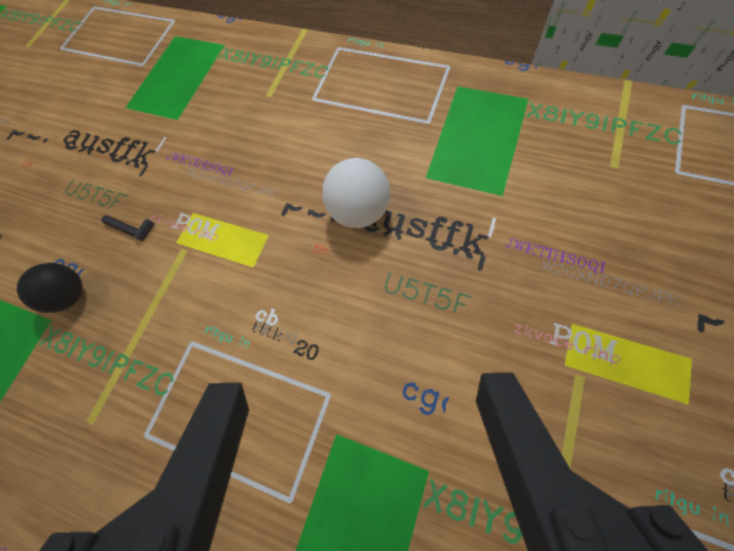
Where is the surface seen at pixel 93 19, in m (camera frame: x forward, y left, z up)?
(0.471, 0.349, 0.327)

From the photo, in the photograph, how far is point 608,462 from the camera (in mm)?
248

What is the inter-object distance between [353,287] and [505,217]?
0.144 metres

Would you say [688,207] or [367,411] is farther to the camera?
[688,207]

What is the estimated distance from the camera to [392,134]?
36.1 centimetres

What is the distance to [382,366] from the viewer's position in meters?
0.285

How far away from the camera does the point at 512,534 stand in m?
0.240

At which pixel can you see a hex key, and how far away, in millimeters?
[129,228], 344 millimeters

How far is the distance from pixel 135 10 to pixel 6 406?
1.556 ft

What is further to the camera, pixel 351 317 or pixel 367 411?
pixel 351 317

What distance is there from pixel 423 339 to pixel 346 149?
19.8cm

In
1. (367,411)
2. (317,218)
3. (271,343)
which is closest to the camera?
(367,411)

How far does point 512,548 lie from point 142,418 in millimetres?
282

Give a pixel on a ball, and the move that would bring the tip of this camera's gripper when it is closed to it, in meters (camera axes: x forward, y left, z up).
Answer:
[356, 192], offset (0.184, 0.007, 0.093)

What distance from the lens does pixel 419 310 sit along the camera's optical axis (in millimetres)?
297

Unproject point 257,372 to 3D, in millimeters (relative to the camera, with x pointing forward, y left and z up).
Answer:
(293, 87, -77)

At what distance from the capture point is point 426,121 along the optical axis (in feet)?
1.189

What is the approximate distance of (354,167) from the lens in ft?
0.932

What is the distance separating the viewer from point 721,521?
0.759 ft
